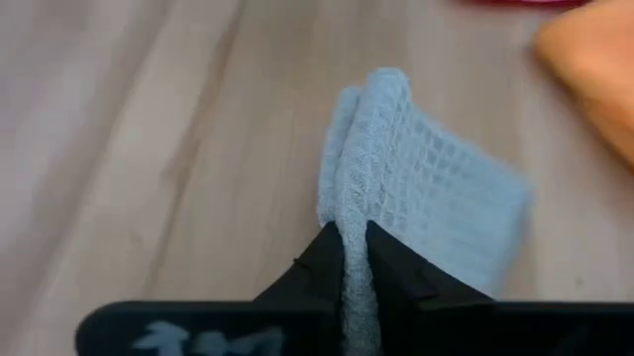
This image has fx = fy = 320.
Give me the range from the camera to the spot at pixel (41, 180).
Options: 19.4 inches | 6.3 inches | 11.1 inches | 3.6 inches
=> 6.3 inches
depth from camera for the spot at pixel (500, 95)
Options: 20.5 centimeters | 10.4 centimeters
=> 20.5 centimeters
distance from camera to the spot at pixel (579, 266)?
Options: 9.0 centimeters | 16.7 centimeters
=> 16.7 centimeters
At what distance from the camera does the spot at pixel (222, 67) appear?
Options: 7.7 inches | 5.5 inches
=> 7.7 inches
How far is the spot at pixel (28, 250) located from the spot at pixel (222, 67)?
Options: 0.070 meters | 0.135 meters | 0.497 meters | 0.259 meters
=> 0.135 meters
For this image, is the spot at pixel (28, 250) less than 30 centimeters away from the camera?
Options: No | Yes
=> Yes
